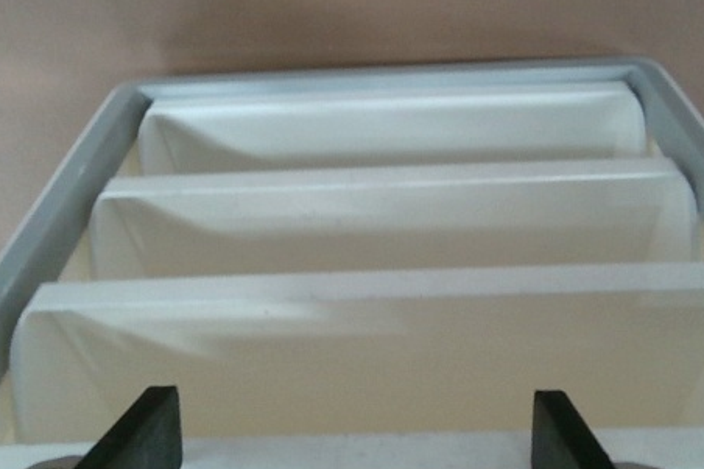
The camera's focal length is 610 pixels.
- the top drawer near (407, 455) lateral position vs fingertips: Right: 0.5 inches.
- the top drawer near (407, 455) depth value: 6.2 inches.
